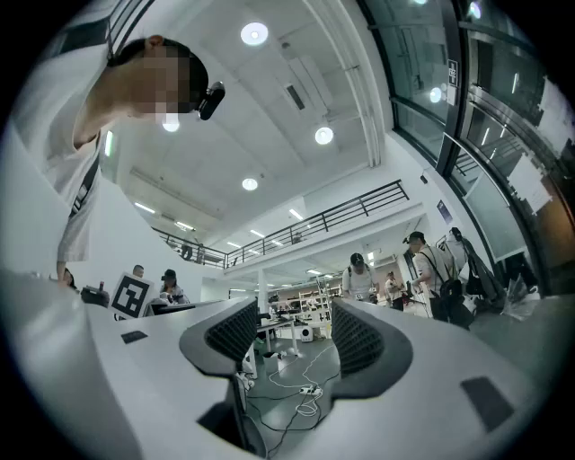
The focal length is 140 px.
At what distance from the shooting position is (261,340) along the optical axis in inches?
123.59
